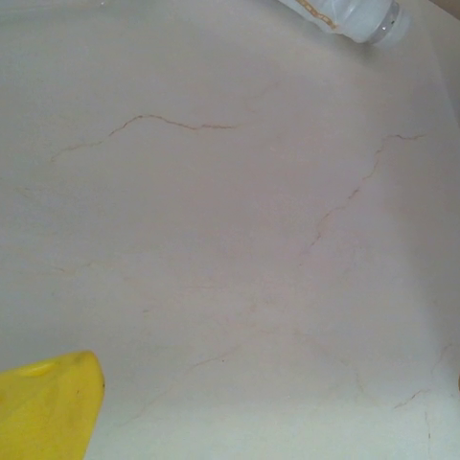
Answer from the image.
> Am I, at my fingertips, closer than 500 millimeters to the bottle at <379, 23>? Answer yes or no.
Yes.
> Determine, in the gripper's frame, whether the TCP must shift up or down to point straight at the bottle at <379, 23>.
Up.
